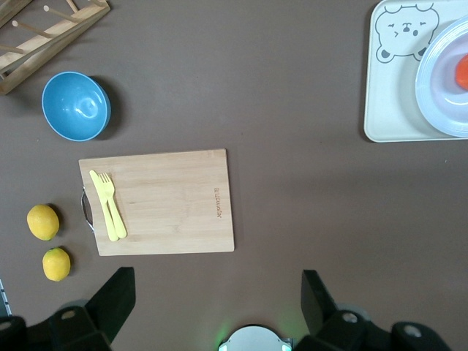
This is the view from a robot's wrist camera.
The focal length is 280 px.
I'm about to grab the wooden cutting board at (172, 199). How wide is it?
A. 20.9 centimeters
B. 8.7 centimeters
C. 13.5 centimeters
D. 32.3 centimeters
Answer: D.
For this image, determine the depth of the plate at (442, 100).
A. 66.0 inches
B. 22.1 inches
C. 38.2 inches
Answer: B.
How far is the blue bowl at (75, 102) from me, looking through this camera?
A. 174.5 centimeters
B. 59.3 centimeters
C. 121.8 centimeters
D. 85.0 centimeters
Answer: B.
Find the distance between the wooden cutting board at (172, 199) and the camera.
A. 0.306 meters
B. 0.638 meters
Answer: B.
